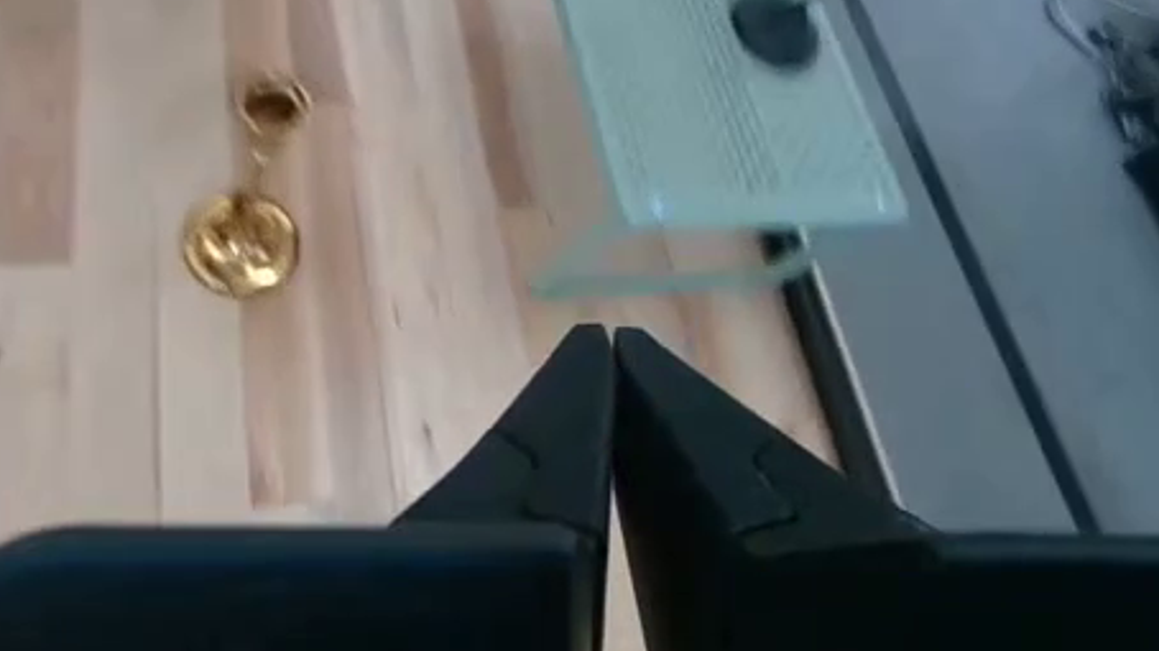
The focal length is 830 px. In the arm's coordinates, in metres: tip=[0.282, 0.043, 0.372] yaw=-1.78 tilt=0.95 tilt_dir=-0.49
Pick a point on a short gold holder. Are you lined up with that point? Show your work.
Short gold holder: pixel (238, 248)
Going straight down, the gripper lands at: (274, 616)
Gap right in the image ≈ -0.053 m
Gap up in the image ≈ 0.194 m
Image right, in the arm's axes = (cos(yaw), sin(yaw)) = (cos(-1.78), sin(-1.78)) = (-0.208, -0.978)
Image up, in the arm's axes = (-sin(yaw), cos(yaw)) = (0.978, -0.208)
Move = gap right · image right + gap up · image up = -0.053 · (-0.208, -0.978) + 0.194 · (0.978, -0.208) = (0.201, 0.011) m
Target = tip + move = (0.282, 0.043) + (0.201, 0.011) = (0.483, 0.054) m
Distance to move = √(0.201² + 0.011²) = 0.201 m
Lined up (within 0.02 m)? 0.201 ≥ 0.02, so no
